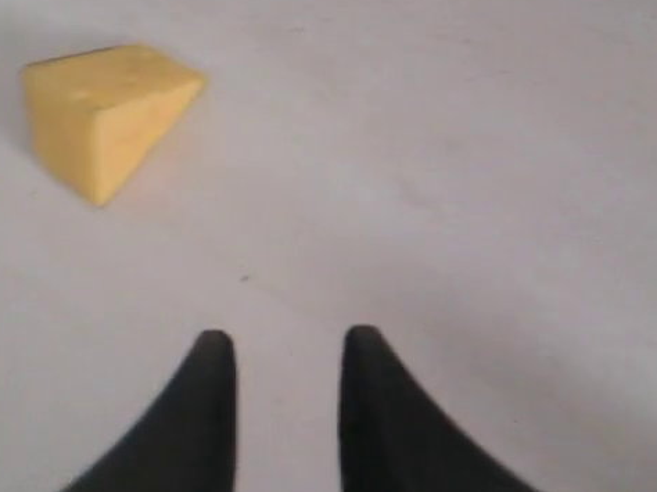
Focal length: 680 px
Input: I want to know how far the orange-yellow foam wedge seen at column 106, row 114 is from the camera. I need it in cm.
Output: 23.5 centimeters.
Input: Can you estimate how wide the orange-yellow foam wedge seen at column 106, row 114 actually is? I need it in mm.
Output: 65 millimeters.
